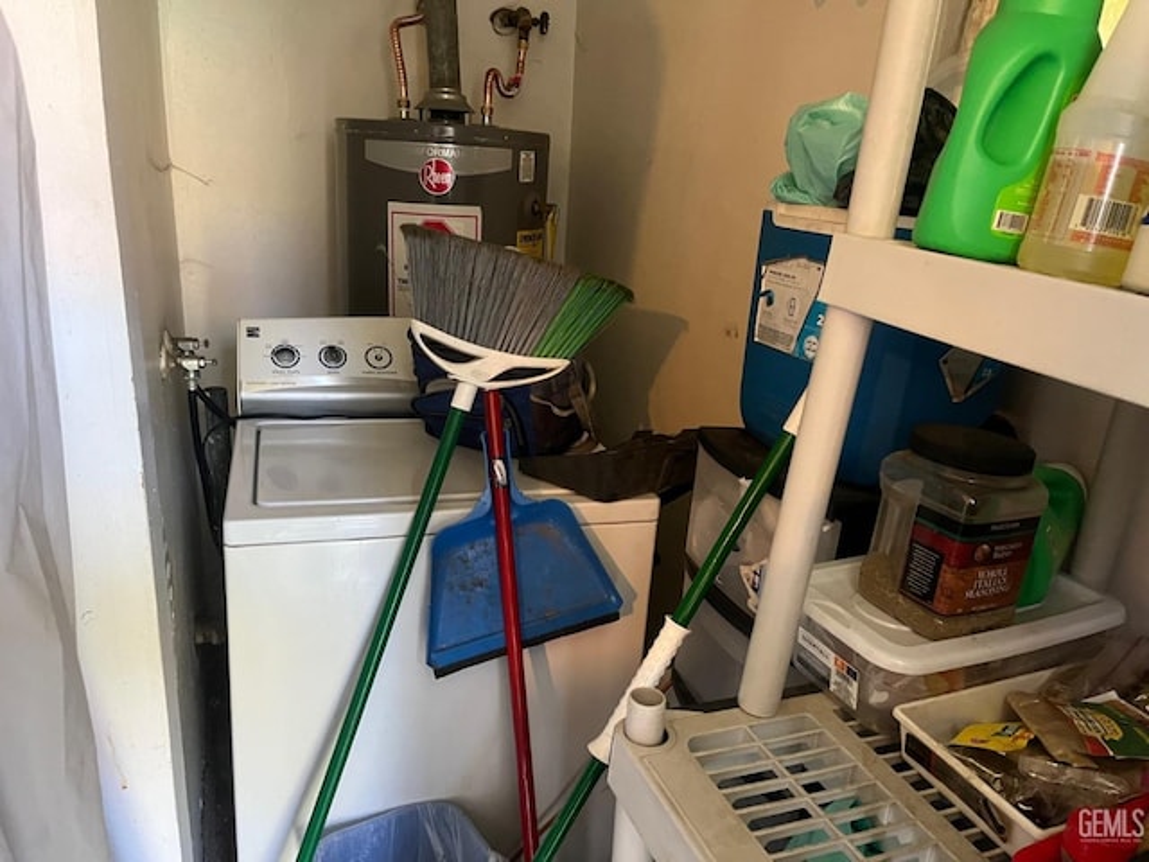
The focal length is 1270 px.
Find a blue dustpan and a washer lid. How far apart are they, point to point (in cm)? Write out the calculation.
Blue dustpan: pixel (541, 582), depth: about 191.5 cm
Washer lid: pixel (365, 483), depth: about 194.7 cm
Gap across the image: about 30.8 cm
Depth gap = 194.7 - 191.5 = 3.2 cm
Straight-line distance = sqrt(gap across the image^2 + depth gap^2) = sqrt(30.8^2 + 3.2^2) = 31.0 cm
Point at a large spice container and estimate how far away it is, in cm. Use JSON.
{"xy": [954, 530], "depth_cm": 134.0}
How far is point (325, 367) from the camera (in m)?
2.301
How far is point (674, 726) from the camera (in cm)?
136.6
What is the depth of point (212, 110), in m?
2.660
